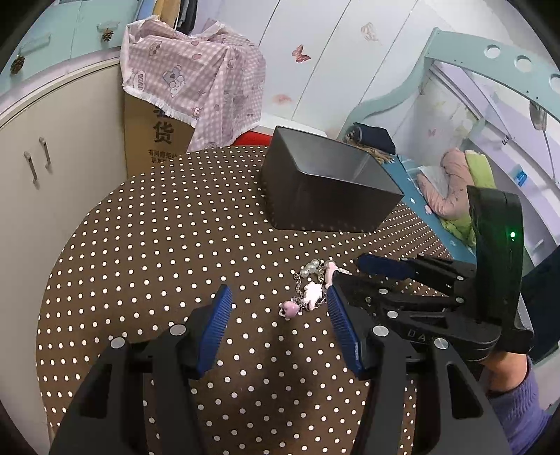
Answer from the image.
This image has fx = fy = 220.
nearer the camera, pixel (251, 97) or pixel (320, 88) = pixel (251, 97)
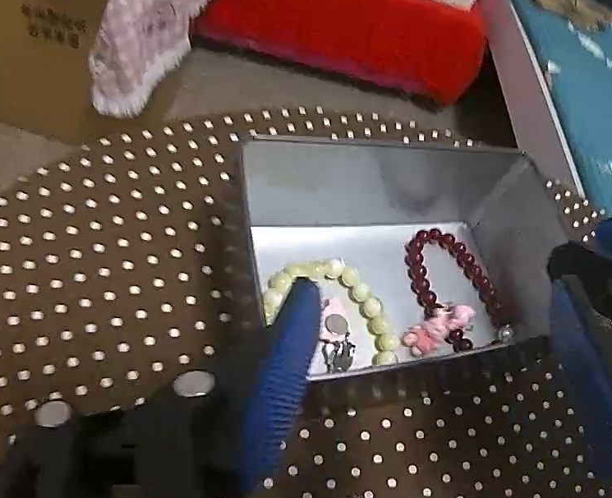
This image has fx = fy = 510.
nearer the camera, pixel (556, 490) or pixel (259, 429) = pixel (259, 429)
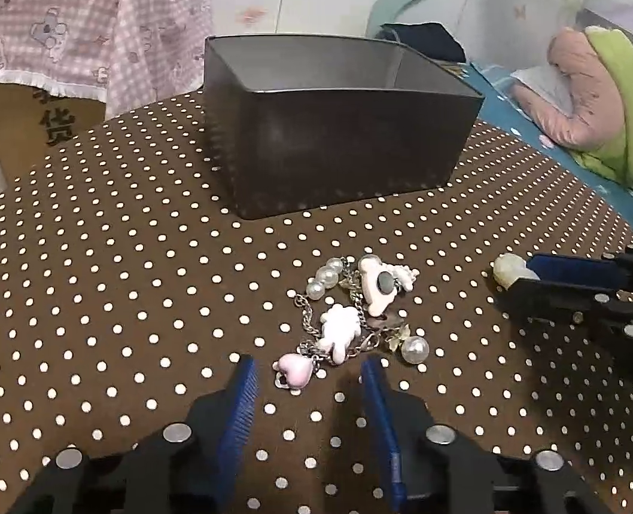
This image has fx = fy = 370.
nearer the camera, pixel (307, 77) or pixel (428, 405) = pixel (428, 405)
